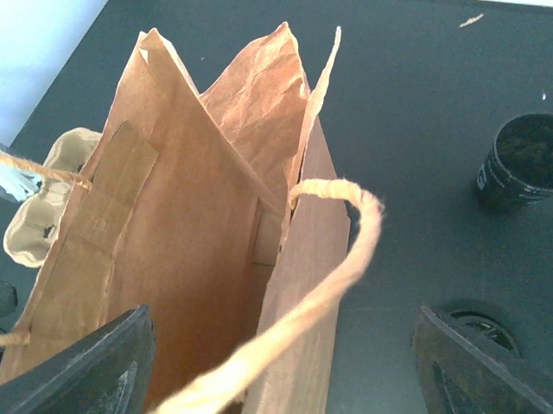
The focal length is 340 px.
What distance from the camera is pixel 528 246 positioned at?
0.39 meters

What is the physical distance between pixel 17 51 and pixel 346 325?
0.75 meters

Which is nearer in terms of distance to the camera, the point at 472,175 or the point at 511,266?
the point at 511,266

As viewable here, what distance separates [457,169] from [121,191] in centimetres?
41.0

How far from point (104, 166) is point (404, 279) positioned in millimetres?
352

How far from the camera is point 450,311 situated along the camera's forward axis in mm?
362

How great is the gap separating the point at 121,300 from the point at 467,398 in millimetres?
182

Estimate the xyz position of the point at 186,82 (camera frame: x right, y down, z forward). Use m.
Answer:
(-0.052, -0.076, 0.203)

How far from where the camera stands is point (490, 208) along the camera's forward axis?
0.41 meters

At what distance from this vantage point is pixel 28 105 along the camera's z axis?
0.67 metres

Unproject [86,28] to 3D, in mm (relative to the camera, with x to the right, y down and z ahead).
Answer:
(-408, -395, 732)

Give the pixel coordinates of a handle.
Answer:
[361, 247]

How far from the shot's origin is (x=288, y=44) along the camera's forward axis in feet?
0.56

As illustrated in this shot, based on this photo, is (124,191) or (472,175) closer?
(124,191)

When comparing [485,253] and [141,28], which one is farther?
[141,28]

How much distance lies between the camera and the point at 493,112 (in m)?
0.45

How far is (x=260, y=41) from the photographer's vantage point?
165mm

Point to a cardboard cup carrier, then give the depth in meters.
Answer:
(43,208), 0.504 meters

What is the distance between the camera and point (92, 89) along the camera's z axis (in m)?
0.61
